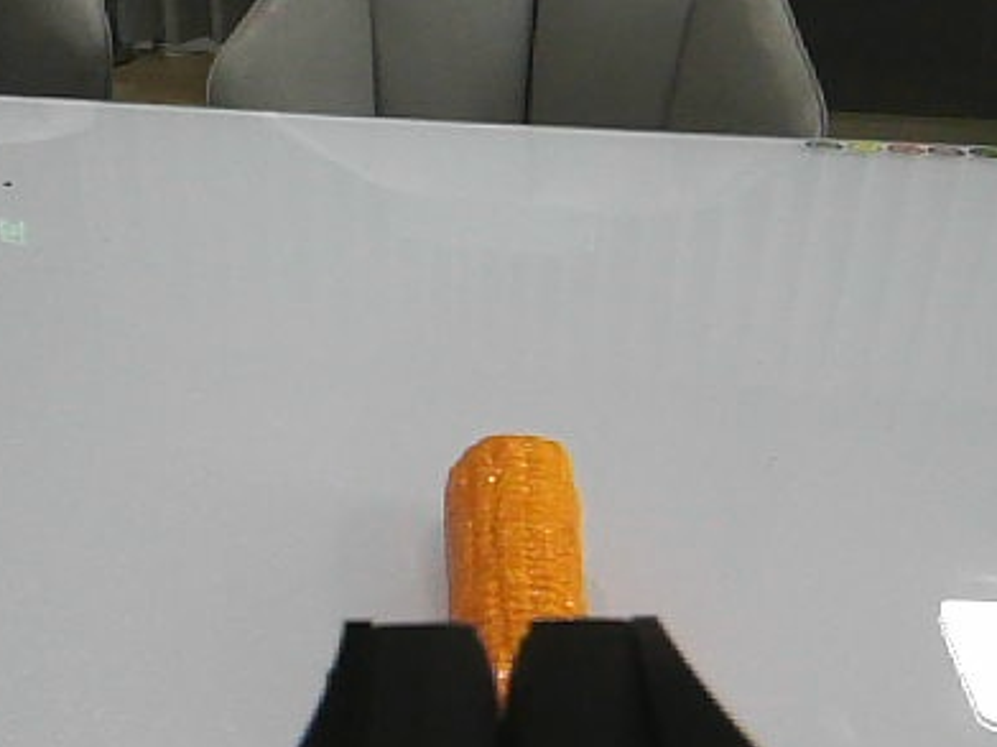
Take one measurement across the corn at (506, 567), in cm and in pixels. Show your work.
Real size ≈ 3.9 cm
Edges: (448, 571), (583, 564)
Size in the image = √((583 - 448)² + (571 - 564)²) = 135 px
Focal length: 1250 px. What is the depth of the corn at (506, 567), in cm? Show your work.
Depth = focal length · real size / size in the image = 1250 · 3.9 / 135 = 36.1 cm
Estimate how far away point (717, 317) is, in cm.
61.4
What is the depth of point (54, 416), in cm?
49.9
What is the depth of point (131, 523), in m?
0.44
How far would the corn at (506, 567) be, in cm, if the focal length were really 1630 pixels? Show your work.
Depth = focal length · real size / size in the image = 1630 · 3.9 / 135 = 47.1 cm
